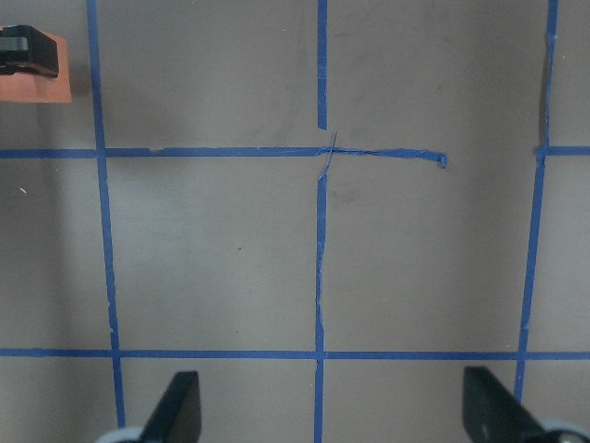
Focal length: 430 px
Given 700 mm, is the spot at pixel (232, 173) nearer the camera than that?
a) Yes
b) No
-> a) Yes
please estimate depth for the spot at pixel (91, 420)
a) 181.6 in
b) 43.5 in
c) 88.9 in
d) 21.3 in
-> d) 21.3 in
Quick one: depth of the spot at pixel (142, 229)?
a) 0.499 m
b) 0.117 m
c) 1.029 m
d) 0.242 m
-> a) 0.499 m
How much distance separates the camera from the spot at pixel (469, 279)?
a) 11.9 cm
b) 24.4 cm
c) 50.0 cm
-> c) 50.0 cm
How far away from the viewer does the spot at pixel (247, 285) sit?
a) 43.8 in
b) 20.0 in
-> b) 20.0 in
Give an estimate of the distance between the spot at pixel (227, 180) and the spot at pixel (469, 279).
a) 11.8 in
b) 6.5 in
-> a) 11.8 in
